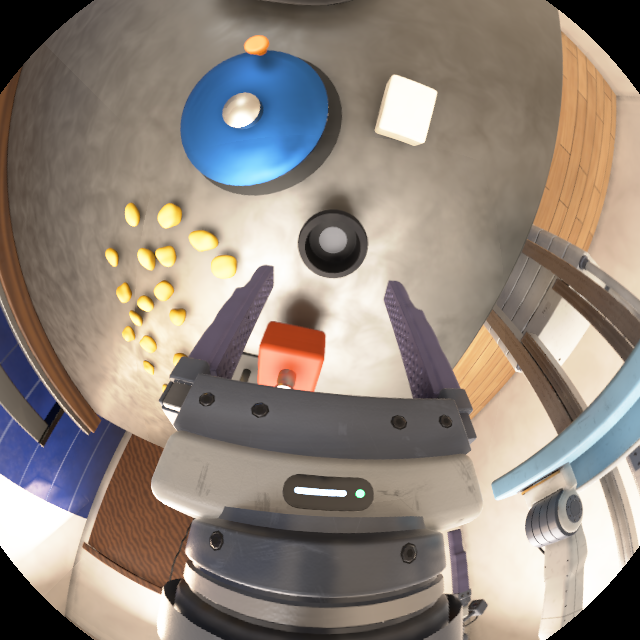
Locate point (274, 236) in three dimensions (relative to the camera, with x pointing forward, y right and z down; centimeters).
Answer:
(29.2, -6.0, -10.9)

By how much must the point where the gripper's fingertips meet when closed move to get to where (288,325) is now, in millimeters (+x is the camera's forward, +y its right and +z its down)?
(158, -51, 34)

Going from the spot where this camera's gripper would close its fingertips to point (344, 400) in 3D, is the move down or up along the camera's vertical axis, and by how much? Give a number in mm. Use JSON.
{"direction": "down", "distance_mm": 49}

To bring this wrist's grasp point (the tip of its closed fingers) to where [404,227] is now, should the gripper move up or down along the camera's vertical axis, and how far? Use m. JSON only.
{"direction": "up", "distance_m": 0.092}

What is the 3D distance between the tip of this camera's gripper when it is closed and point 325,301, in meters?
0.18

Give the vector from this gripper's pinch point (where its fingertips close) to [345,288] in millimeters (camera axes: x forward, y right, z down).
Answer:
(164, 29, -18)

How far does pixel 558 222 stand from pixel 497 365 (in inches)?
46.00

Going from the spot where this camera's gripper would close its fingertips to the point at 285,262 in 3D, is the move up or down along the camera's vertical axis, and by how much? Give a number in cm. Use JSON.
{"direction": "up", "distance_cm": 5.2}

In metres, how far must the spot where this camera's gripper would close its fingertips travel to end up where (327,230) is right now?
0.12

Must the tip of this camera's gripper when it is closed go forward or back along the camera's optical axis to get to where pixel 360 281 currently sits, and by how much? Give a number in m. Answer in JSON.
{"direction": "forward", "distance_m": 0.156}

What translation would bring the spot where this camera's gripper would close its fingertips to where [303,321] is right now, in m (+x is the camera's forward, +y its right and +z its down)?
(0.200, -0.033, 0.029)

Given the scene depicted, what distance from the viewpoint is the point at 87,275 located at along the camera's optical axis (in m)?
0.33

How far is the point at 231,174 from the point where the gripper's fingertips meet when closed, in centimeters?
16.7

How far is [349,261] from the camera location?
26.2cm

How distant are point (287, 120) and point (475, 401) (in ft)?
7.70

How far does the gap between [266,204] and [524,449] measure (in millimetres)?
2230

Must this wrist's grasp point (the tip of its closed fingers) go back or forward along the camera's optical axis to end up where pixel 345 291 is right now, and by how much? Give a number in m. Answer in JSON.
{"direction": "forward", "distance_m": 0.167}

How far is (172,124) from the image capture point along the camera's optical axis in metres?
0.20

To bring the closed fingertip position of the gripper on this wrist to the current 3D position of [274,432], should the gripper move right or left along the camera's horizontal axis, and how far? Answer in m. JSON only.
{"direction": "left", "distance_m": 0.018}

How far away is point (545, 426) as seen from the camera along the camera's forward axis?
1044 mm
